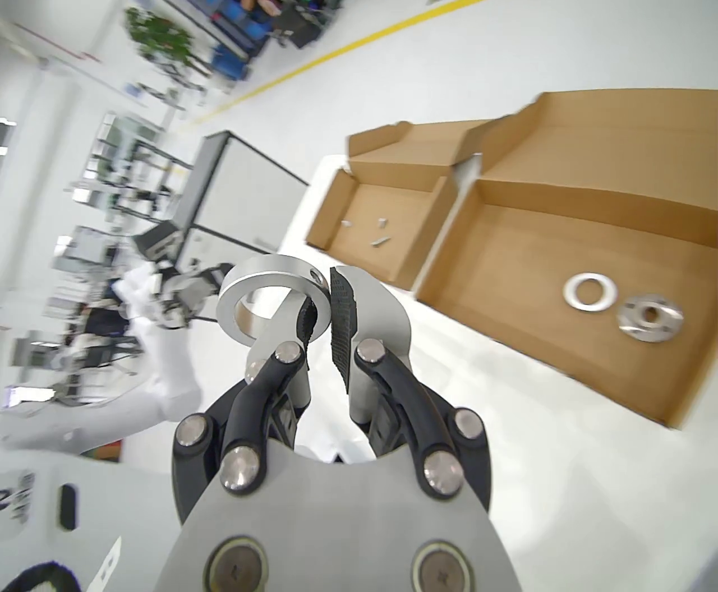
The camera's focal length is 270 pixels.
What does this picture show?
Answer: A robotic gripper holds a silver ring above a white table with two open boxes containing small parts, in a bright workspace with equipment in the background.
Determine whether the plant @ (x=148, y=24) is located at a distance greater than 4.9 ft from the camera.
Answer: yes
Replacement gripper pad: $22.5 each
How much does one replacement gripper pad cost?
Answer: One replacement gripper pad costs $22.5.
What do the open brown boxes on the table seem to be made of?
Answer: Cardboard
